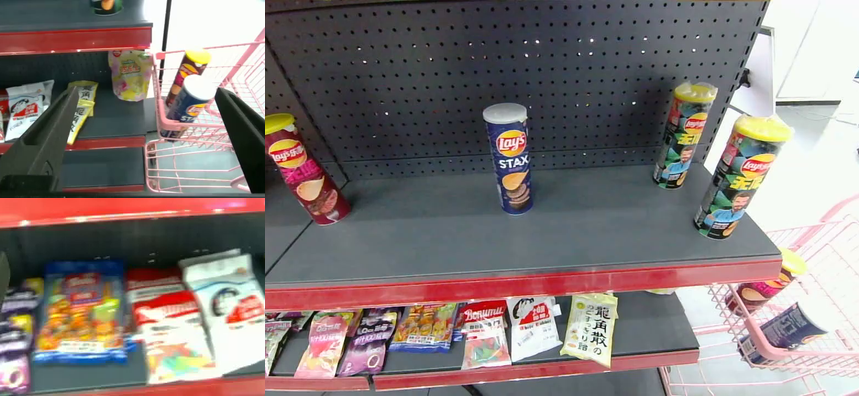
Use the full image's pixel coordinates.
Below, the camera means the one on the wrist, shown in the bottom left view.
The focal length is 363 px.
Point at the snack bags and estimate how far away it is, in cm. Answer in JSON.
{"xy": [85, 309], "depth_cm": 68.8}
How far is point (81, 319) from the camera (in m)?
0.673
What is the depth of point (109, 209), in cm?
32.2
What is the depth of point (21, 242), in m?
0.735
